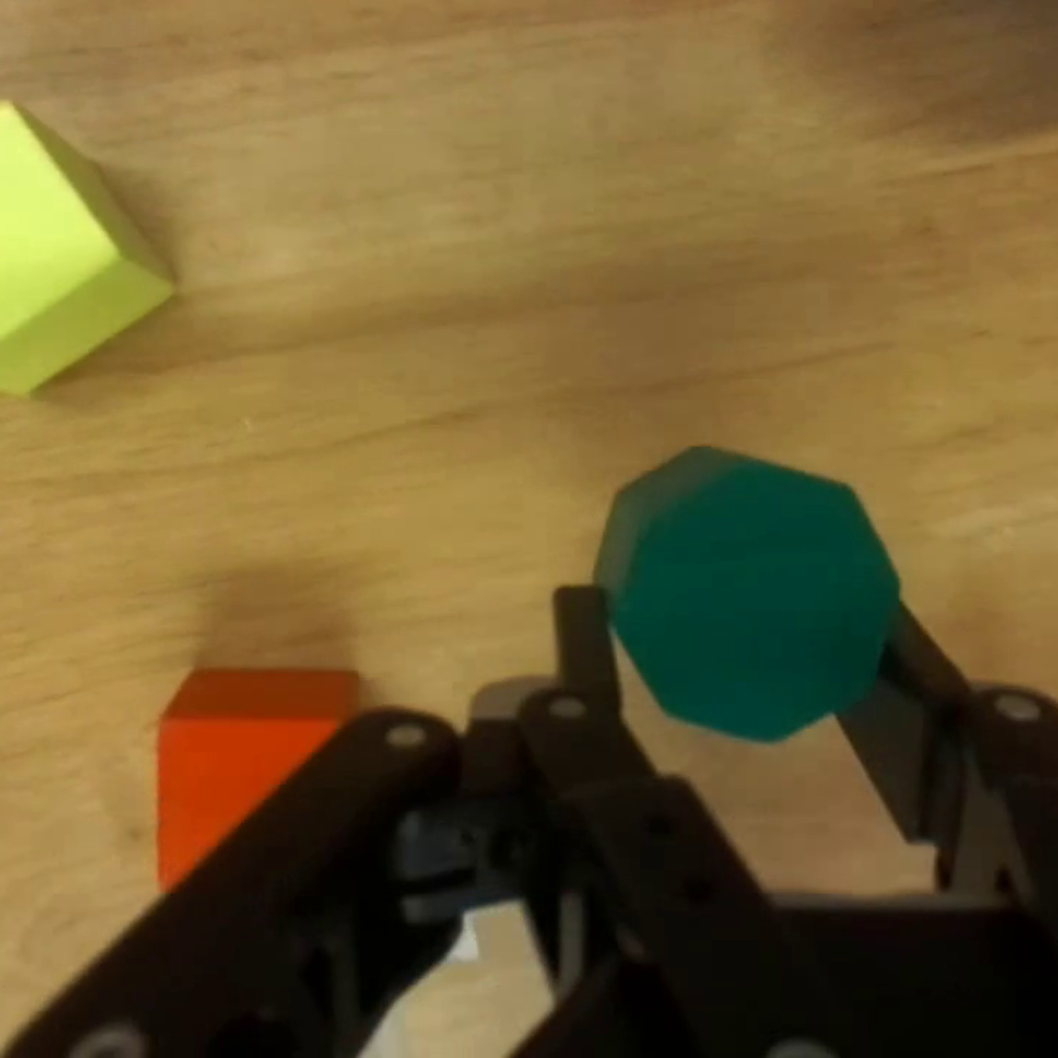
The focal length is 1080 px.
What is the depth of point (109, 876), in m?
0.215
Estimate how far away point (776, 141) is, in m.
0.199
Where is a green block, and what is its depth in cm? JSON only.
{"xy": [757, 594], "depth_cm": 14.4}
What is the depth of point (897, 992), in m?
0.085
